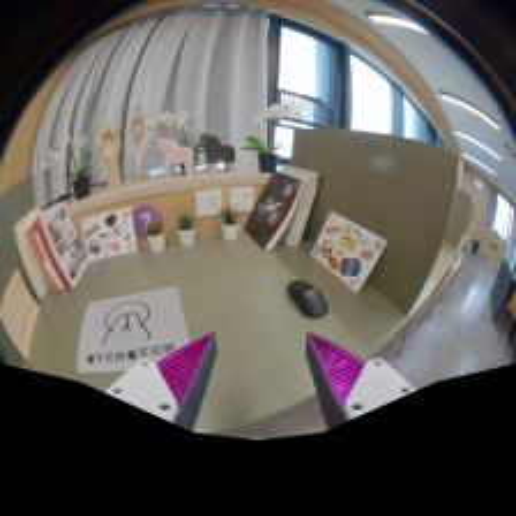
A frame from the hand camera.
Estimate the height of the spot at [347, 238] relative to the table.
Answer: 9 cm
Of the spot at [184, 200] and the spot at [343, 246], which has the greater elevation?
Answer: the spot at [184, 200]
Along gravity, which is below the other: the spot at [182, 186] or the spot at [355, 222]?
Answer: the spot at [355, 222]
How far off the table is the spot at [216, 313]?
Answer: 0 cm
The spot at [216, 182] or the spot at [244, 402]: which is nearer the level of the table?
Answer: the spot at [244, 402]
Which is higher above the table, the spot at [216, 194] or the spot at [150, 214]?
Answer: the spot at [216, 194]
